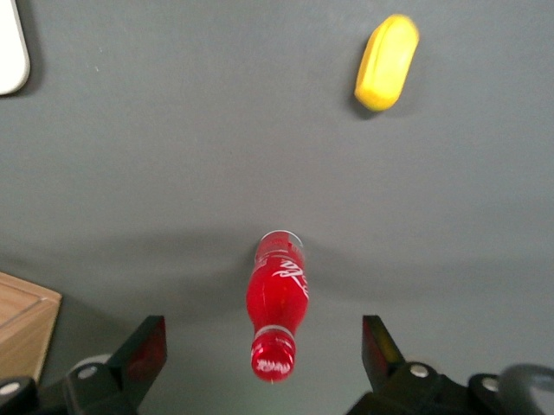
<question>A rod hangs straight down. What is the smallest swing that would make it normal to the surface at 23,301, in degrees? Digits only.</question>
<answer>89</answer>
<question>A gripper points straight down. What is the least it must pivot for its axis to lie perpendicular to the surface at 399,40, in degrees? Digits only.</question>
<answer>6</answer>
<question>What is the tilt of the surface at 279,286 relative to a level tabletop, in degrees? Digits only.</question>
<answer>63</answer>
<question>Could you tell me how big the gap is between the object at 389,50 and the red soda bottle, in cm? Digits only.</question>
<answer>14.4</answer>
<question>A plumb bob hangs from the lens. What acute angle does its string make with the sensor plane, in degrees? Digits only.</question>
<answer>76</answer>
